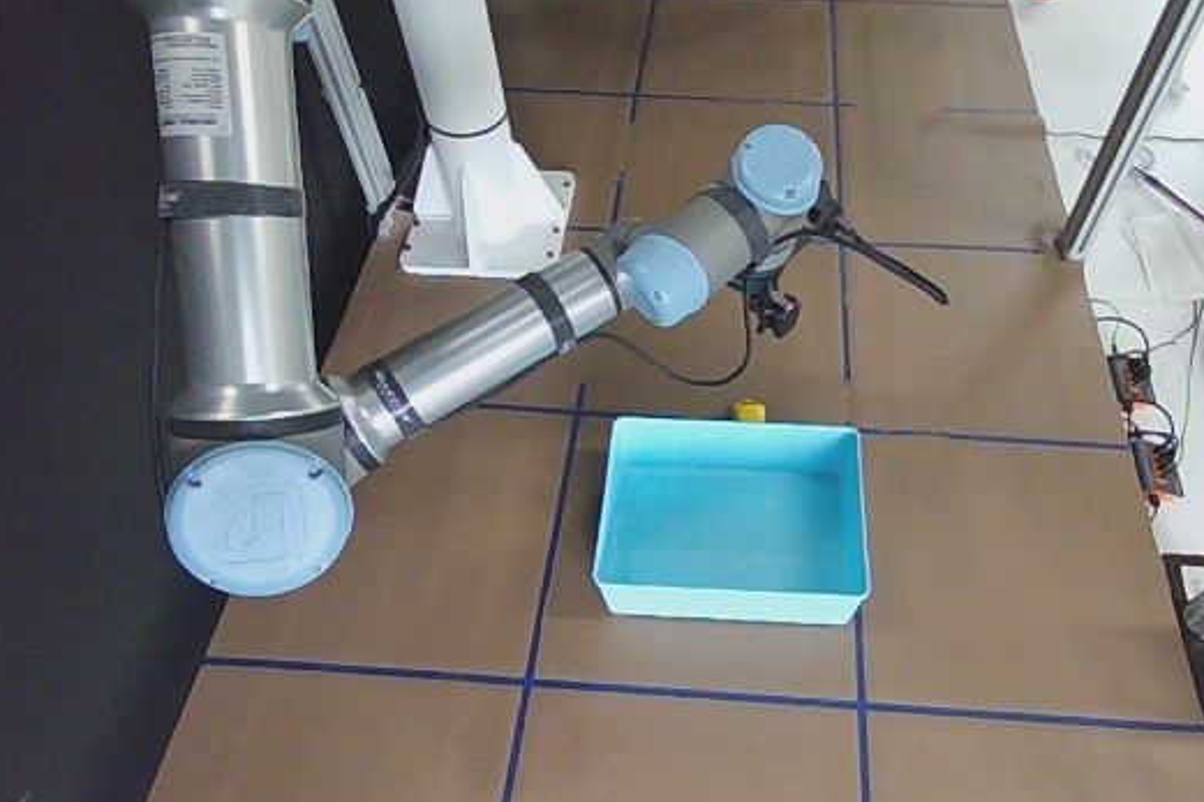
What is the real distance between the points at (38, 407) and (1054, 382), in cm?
127.9
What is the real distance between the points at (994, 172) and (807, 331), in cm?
54.7
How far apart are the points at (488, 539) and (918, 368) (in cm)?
68.5
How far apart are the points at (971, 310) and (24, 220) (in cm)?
122.3
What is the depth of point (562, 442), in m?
1.224
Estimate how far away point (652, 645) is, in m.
1.050
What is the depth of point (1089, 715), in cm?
100.2
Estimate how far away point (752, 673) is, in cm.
103.0
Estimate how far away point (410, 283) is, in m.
1.404
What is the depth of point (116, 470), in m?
0.982
